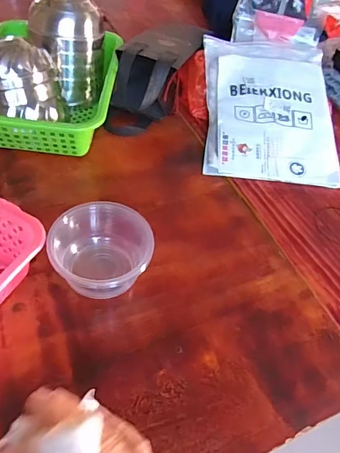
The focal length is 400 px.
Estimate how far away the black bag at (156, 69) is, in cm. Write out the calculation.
Endpoints: (172, 22), (117, 135)
True size ≈ 22.1 cm
Size in pixels = √((172 - 117)² + (135 - 22)²) = 126 px
Distance = focal length · true size / size in pixels = 400 · 22.1 / 126 = 70.2 cm
